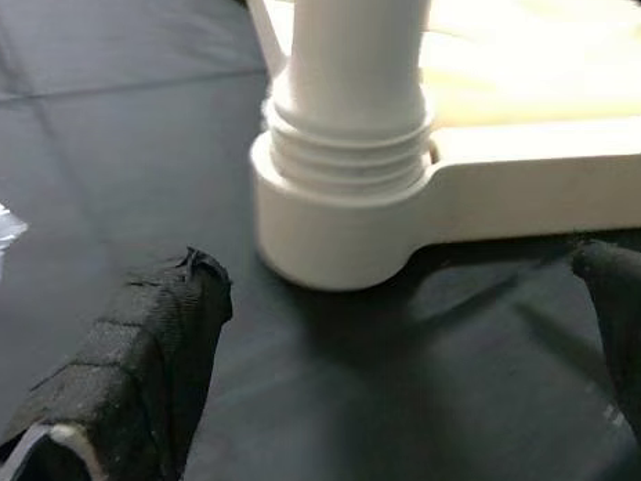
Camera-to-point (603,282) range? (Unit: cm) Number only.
9.4
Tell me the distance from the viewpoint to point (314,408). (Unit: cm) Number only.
15.0
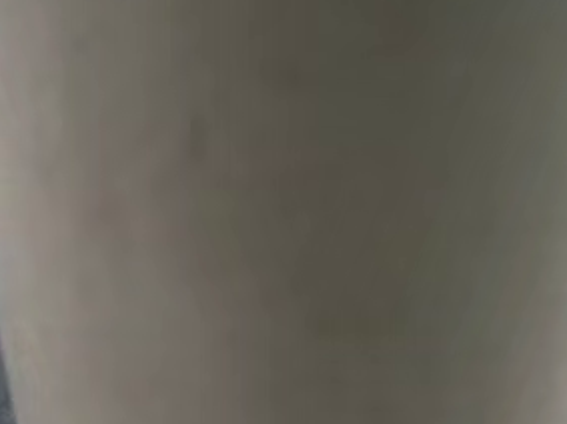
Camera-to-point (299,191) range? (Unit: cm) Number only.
4.2
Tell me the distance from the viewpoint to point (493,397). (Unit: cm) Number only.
4.9
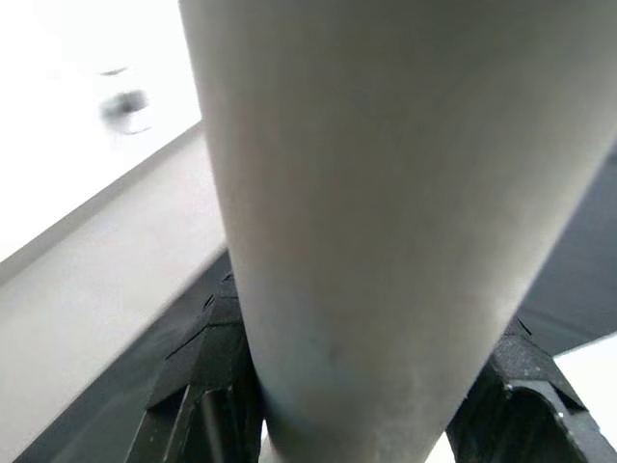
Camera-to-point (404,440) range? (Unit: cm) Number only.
6.4
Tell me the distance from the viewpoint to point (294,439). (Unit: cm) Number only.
6.6
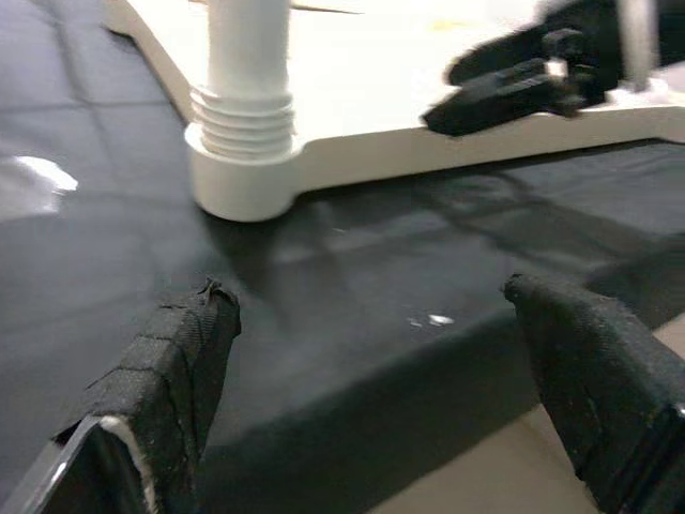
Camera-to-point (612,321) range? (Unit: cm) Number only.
7.4
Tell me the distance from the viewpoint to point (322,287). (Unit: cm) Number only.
17.8
